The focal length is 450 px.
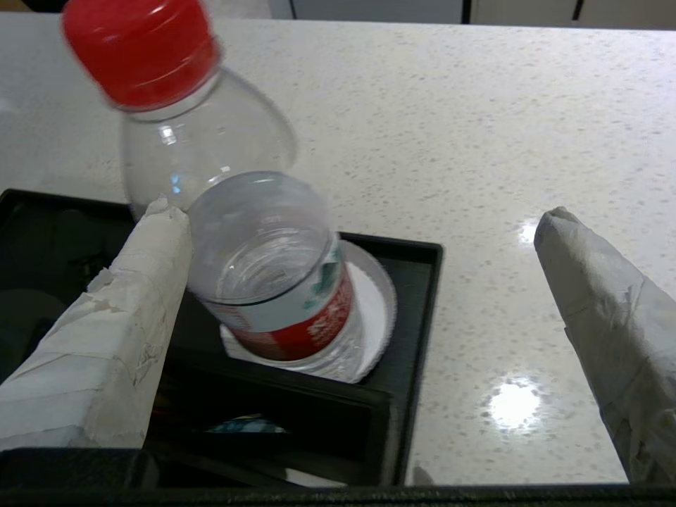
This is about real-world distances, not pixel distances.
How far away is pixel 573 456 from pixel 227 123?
0.223 m

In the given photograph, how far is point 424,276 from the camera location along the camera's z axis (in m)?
0.283

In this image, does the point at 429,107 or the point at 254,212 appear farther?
the point at 429,107

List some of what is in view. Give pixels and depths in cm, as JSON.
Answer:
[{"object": "red cap", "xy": [146, 55], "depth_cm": 10.5}]

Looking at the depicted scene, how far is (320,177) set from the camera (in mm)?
351

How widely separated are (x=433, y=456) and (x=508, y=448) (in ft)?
0.125

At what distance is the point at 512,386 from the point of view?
247mm

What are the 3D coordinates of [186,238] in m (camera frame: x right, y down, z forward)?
(-0.036, -0.004, 0.108)

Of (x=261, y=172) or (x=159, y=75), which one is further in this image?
(x=261, y=172)

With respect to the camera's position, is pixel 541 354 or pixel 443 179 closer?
pixel 541 354

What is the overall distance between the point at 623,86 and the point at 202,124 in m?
0.364

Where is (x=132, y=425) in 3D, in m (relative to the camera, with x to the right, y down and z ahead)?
(-0.036, 0.030, 0.077)

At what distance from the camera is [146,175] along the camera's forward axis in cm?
13.2

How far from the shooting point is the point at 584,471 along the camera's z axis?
0.221 meters

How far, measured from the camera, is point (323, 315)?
18.4 centimetres

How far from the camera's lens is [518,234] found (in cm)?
29.9

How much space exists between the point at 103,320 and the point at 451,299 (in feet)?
0.756

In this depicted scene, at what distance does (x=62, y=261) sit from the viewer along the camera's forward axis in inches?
13.17
